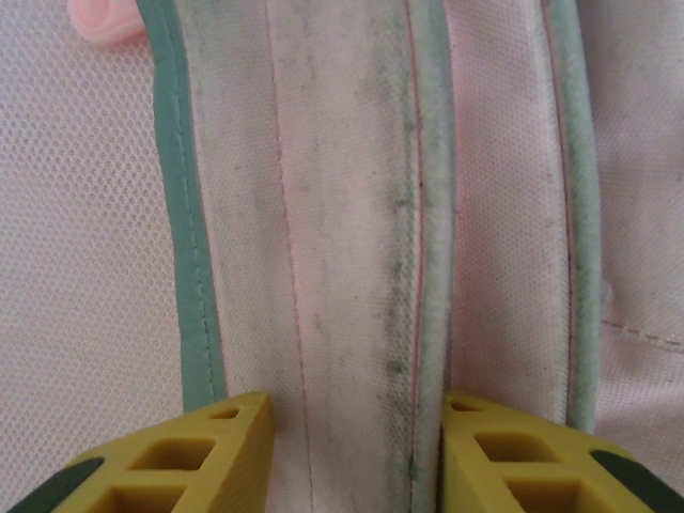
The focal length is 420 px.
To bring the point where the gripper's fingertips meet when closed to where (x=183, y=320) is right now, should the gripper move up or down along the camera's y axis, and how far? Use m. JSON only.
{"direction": "up", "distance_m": 0.019}

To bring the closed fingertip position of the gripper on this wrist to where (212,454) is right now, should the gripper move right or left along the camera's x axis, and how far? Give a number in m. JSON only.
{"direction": "left", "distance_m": 0.021}

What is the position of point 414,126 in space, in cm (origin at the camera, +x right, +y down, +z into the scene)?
(1.3, -2.1, 7.0)

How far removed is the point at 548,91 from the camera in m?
0.080

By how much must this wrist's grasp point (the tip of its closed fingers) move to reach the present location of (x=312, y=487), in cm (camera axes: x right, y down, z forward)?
(-0.6, 1.9, 0.0)

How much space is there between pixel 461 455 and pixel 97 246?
9.4 centimetres

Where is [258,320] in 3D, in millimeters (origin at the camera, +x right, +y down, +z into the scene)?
(-18, 15, 93)

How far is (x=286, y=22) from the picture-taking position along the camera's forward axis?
0.081 metres

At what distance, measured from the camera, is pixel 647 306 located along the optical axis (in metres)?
0.096

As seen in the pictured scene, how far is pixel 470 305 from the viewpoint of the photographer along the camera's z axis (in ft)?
0.303

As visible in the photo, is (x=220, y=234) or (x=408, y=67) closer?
(x=408, y=67)

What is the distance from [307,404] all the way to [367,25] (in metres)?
0.076

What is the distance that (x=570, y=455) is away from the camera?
2.44 inches

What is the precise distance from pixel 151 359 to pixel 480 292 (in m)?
0.081

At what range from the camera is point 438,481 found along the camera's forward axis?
75 millimetres

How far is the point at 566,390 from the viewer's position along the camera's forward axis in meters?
0.085

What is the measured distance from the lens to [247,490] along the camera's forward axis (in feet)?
0.239

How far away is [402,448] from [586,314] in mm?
46

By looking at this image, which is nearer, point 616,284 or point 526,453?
point 526,453

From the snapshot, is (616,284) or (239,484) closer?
(239,484)

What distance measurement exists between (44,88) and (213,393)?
8.2 centimetres

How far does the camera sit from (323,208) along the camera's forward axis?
0.279 ft

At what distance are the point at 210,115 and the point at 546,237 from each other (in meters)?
0.073

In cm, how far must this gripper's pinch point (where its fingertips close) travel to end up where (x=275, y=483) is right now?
2.4

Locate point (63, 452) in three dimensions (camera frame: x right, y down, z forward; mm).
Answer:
(-71, 52, 107)
